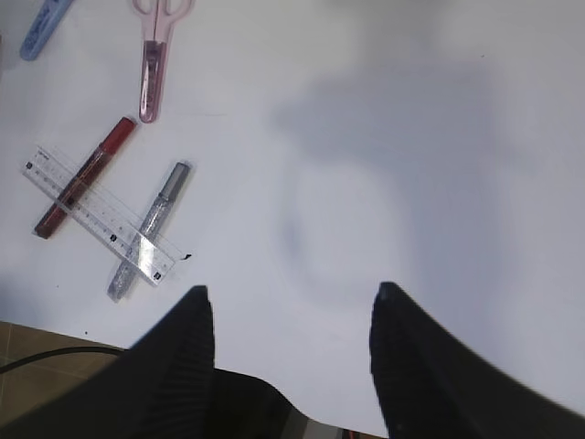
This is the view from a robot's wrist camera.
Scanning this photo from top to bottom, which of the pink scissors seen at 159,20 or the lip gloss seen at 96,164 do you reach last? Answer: the lip gloss
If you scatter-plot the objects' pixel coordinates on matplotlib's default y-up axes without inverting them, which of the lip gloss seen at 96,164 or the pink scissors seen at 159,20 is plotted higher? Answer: the lip gloss
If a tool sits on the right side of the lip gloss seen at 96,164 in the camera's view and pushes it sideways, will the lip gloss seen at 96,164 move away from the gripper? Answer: yes
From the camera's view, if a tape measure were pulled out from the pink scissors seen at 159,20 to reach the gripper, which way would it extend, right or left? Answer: right
